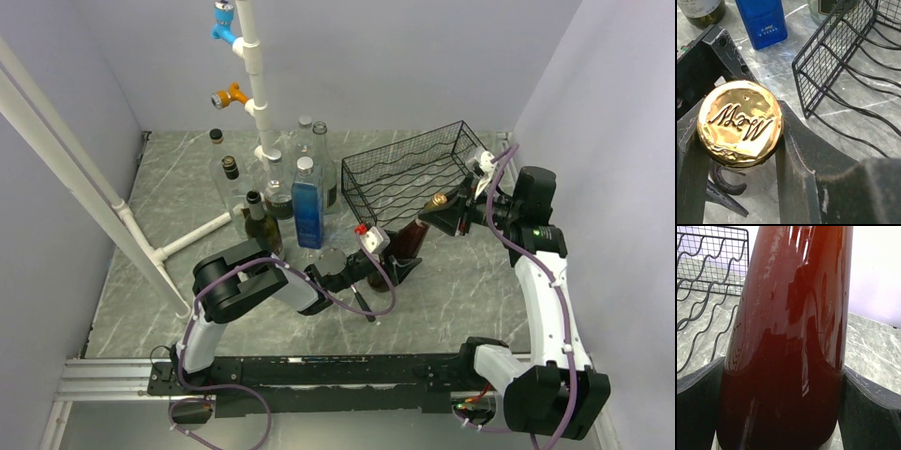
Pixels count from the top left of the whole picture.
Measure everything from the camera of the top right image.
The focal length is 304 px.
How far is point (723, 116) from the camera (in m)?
0.10
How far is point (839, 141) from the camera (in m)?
0.40
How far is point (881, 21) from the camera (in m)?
0.47
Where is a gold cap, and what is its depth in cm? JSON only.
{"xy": [740, 123], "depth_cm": 10.2}
